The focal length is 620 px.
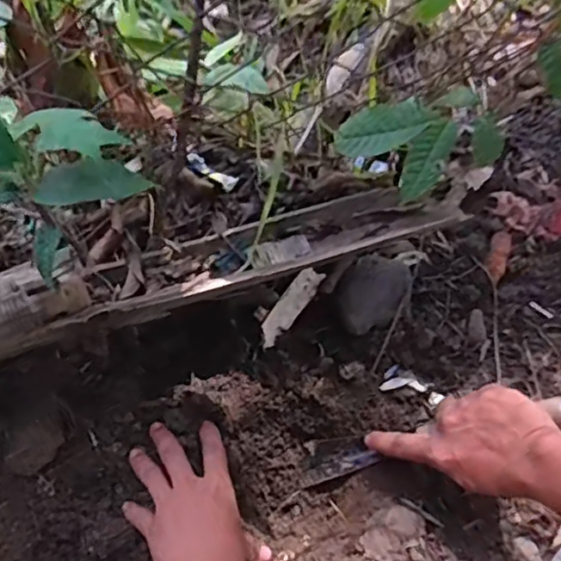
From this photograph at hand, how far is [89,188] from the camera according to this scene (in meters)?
0.370

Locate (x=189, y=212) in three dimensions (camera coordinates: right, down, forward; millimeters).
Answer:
(-85, -62, 585)

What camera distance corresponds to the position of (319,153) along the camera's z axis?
56.7cm

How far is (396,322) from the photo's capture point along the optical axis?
59.7 cm

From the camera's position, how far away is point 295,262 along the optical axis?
508 millimetres

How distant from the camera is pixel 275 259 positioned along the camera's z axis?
1.728 feet

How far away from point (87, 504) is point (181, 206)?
0.281 meters

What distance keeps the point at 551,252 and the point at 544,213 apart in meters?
0.047

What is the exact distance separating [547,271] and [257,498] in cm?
38.7

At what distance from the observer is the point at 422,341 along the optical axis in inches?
23.59

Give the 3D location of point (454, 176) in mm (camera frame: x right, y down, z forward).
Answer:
(193, -113, 696)

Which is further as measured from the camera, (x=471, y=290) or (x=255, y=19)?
(x=255, y=19)

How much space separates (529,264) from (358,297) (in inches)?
8.76

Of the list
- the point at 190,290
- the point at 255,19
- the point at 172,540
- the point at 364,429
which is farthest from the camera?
the point at 255,19

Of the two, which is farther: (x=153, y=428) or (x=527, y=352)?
(x=527, y=352)

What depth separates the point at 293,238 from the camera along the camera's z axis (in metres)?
0.540

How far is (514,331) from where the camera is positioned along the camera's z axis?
62.2 centimetres

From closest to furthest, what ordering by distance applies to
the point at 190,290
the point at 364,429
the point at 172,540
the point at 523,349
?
the point at 172,540
the point at 190,290
the point at 364,429
the point at 523,349

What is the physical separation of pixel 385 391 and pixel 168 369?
0.666 ft

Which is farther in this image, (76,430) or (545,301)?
(545,301)

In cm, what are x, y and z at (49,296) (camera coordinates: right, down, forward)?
(-17.3, 1.3, 46.3)

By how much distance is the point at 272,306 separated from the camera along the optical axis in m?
0.574

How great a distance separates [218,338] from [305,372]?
8.8cm
